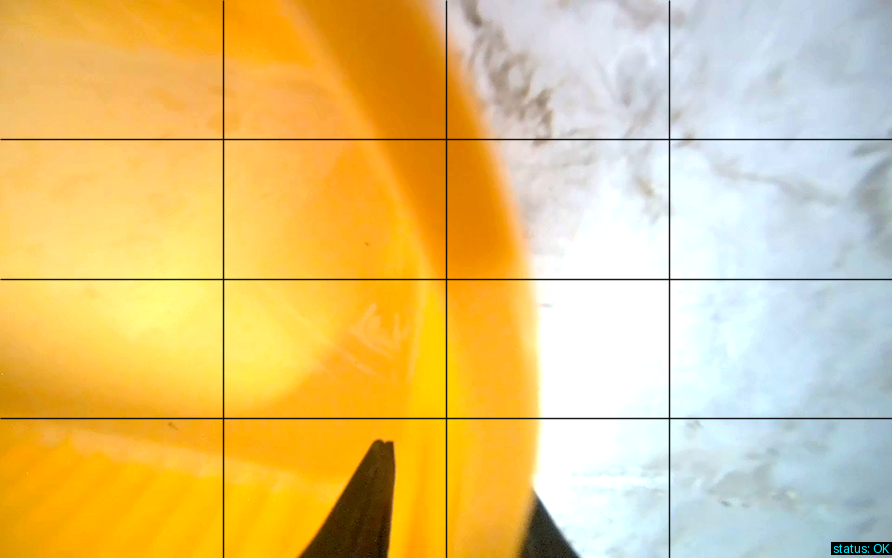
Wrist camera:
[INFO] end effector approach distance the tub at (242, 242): 21 mm
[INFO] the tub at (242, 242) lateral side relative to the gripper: left
